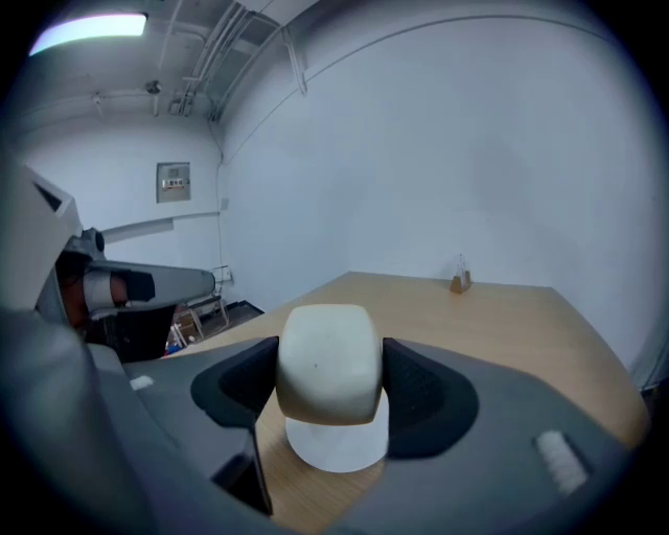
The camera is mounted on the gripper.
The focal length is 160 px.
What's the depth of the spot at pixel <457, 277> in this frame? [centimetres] Around 48.8cm.
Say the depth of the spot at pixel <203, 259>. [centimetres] It's roughly 170.2cm from the lens.
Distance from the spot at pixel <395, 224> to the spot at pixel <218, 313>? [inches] Best guess: 88.4in.
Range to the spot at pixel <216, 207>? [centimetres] It's about 174.5cm away.
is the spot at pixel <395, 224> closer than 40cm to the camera no
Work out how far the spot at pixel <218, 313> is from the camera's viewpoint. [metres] About 1.758m.
